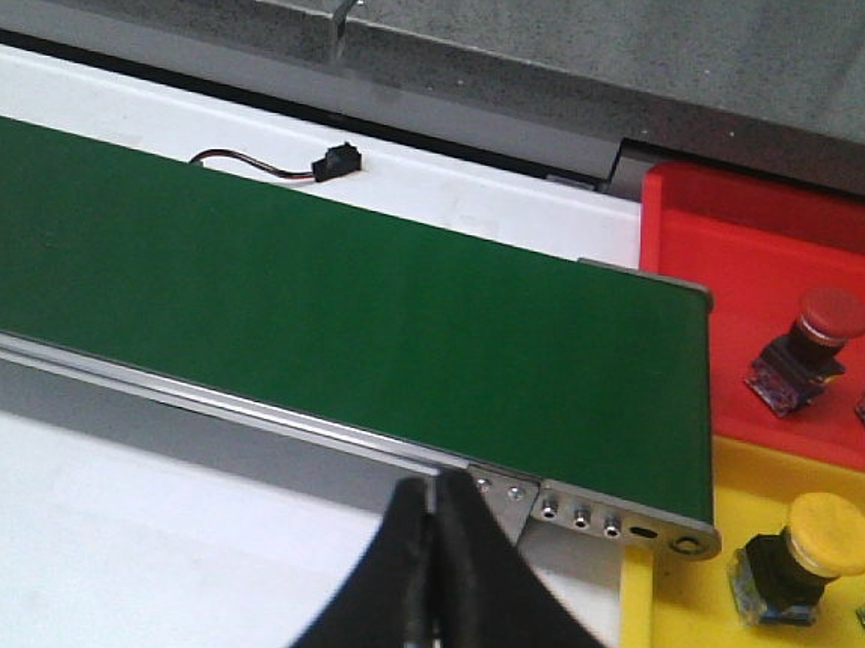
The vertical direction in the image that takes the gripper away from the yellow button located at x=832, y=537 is up.
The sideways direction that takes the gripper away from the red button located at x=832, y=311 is left.
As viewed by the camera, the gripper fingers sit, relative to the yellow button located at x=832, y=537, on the left.
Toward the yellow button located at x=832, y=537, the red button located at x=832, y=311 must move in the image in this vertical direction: down.
